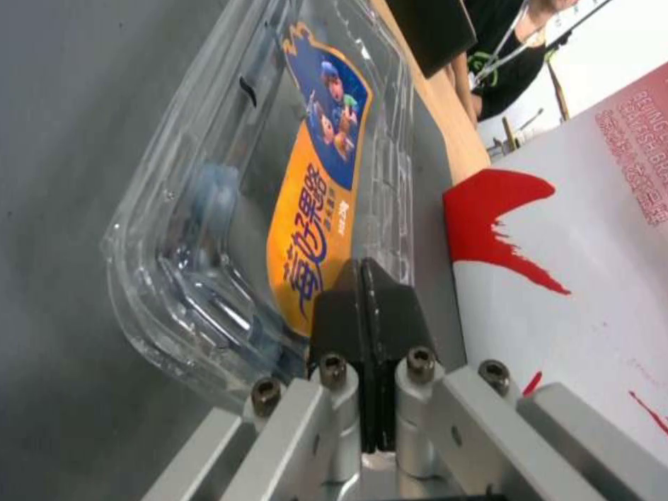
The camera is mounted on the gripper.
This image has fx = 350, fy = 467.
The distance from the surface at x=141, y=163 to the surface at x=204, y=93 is 4.3 centimeters.
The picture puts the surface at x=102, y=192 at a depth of 9.9 centimeters.
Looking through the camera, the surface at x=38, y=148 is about 8.9 centimeters away.
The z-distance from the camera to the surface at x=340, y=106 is 17.9 centimeters.
